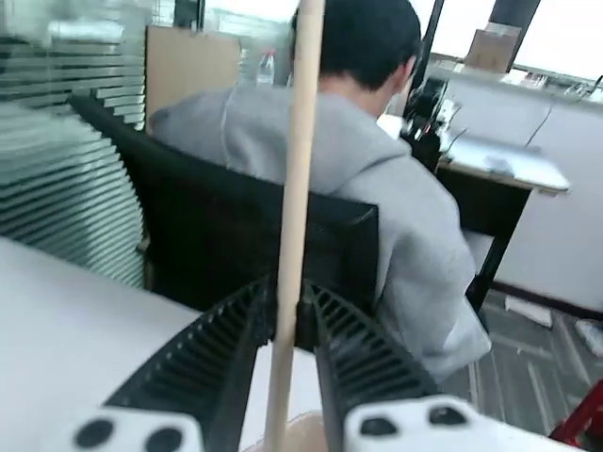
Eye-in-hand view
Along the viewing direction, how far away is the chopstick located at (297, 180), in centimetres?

~12.4 centimetres

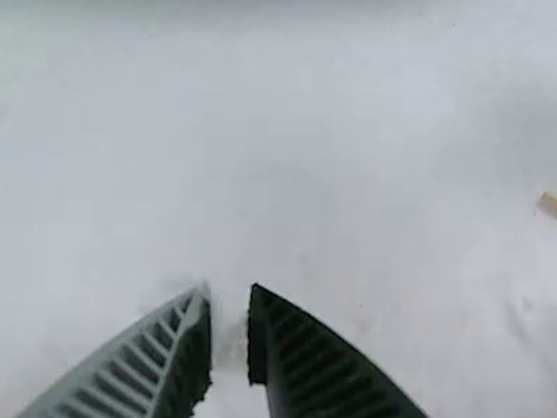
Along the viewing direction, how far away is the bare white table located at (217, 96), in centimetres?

~34.3 centimetres

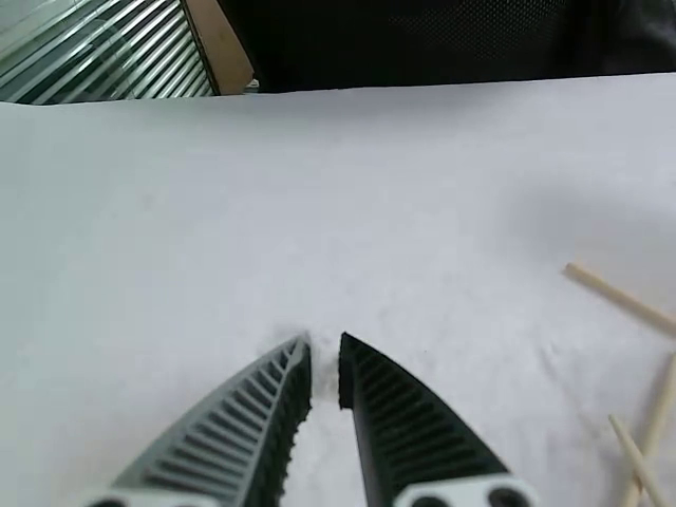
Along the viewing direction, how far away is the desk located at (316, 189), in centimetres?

~34.2 centimetres

